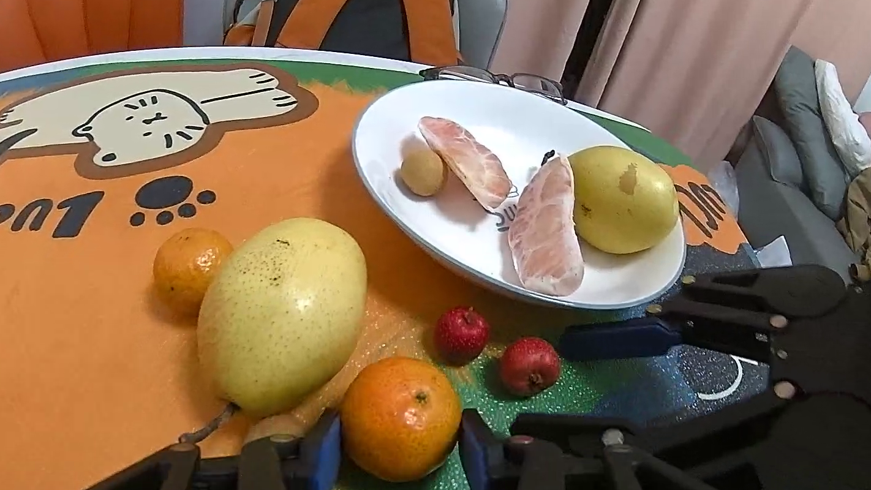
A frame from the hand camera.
nearer of the mandarin located at <400, 417> and the counter located at <40, 301> ... The mandarin.
the plate located at <408, 106> range from camera ... 11 inches.
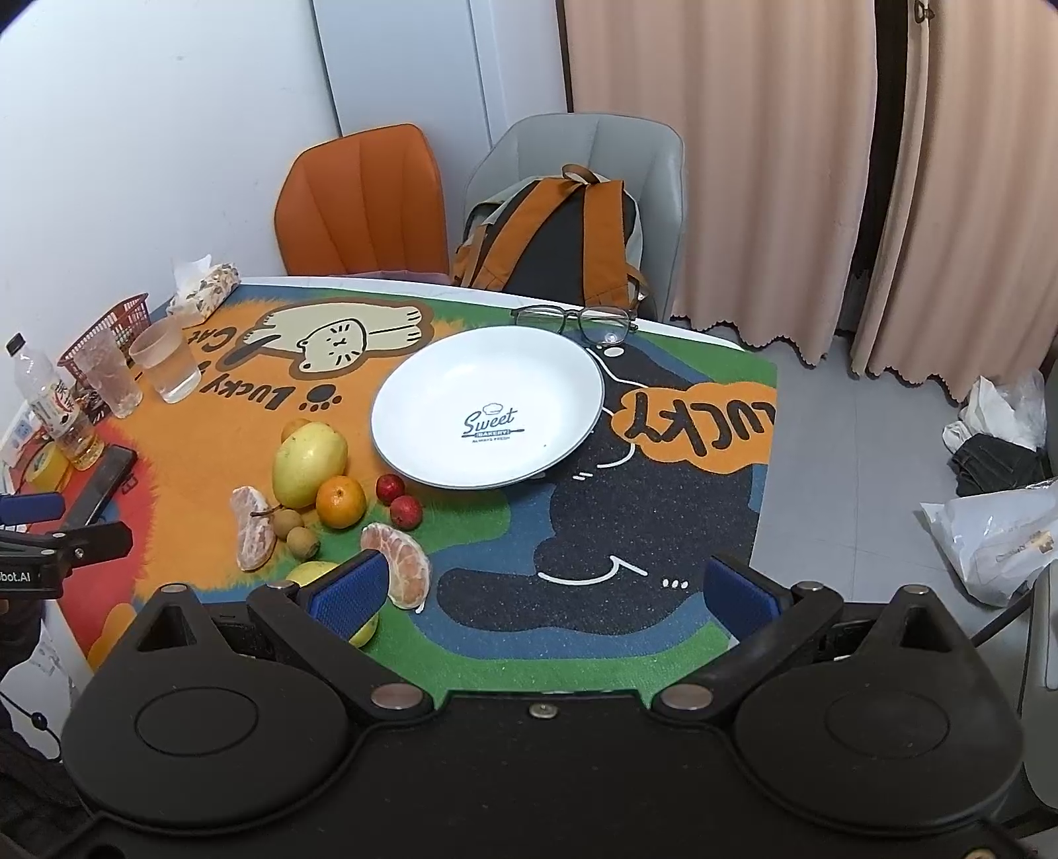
nearer of the big yellow-green mango located at <309, 464> and the white plate located at <562, 370> ... The big yellow-green mango.
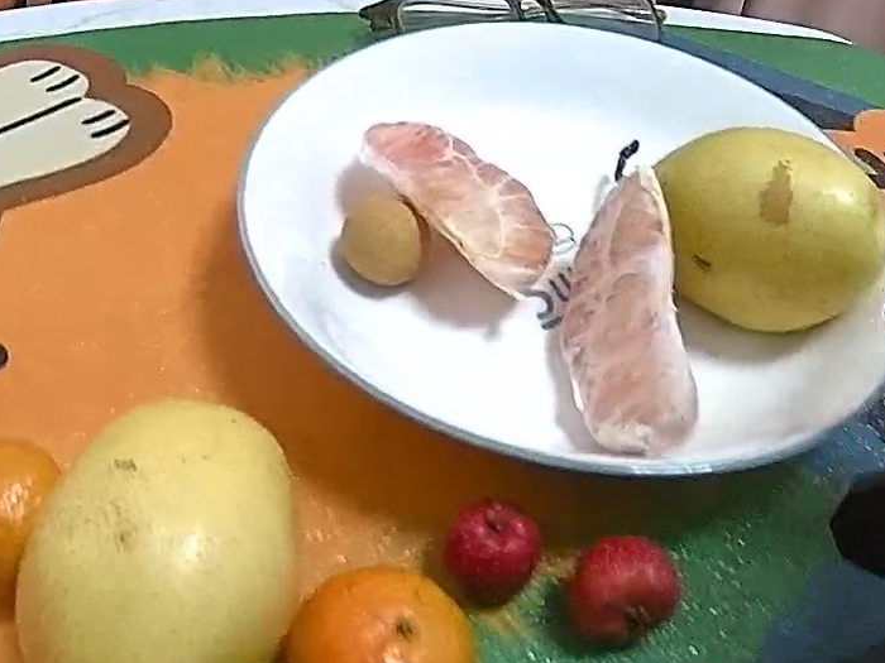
nearer of the white plate located at <501, 131> and the yellow pear located at <773, 226> ... The yellow pear.
